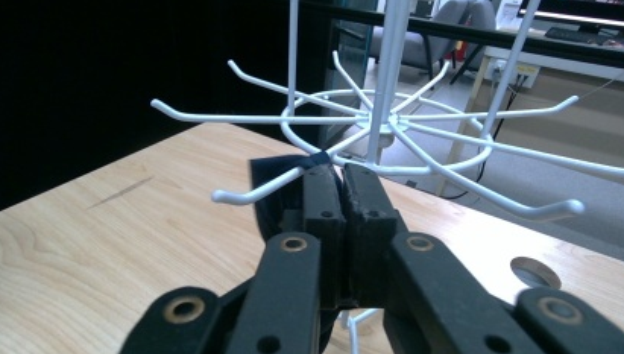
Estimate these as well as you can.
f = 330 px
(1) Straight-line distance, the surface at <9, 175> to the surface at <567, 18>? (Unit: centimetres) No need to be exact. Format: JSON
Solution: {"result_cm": 211}
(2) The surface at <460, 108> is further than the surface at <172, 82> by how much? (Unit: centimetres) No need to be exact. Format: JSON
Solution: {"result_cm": 137}
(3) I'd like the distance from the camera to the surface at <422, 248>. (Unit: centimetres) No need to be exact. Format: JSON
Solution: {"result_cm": 7}
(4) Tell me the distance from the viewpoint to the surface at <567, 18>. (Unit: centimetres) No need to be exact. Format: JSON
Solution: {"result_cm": 141}
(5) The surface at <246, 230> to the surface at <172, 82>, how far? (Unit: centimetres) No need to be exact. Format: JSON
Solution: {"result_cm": 105}
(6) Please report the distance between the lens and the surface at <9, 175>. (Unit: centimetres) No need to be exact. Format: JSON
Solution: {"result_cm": 90}
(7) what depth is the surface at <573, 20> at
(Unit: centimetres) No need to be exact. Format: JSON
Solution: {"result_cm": 141}
